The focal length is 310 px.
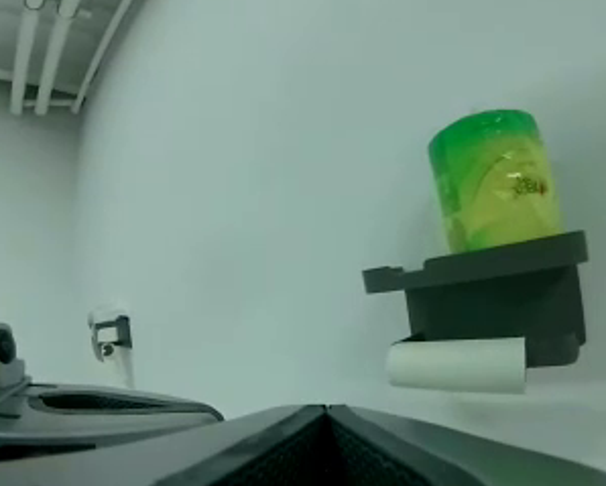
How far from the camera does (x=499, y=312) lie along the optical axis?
0.825 feet

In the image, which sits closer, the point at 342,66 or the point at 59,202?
the point at 342,66

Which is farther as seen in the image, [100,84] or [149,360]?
[100,84]

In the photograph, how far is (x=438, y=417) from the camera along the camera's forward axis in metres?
0.283

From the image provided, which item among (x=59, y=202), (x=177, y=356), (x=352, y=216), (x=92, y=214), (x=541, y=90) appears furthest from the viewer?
(x=59, y=202)

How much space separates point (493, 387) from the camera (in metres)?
0.174

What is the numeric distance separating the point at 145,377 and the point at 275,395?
618 millimetres

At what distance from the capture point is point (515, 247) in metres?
0.169

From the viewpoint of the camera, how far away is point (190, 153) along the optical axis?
67.1 cm

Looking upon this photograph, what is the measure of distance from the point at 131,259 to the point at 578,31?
1.111m

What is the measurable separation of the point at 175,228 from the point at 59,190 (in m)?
1.817

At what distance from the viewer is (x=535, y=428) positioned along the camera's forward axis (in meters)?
0.215

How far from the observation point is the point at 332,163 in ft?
1.291

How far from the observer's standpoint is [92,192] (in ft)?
4.590

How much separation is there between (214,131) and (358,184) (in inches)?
14.72

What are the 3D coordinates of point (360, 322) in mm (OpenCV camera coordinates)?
(69, 96, 358)

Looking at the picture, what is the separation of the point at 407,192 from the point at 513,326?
0.174m

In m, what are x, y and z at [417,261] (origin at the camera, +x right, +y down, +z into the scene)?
(0.122, 0.019, 0.312)

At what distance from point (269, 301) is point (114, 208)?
92.5 cm

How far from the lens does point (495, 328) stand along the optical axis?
25.3cm

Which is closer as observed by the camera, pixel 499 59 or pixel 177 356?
pixel 499 59

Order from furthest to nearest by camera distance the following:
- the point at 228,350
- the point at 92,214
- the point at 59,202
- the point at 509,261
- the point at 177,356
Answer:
1. the point at 59,202
2. the point at 92,214
3. the point at 177,356
4. the point at 228,350
5. the point at 509,261

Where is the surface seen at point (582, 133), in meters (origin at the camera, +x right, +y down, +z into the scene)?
(0.240, -0.100, 0.201)
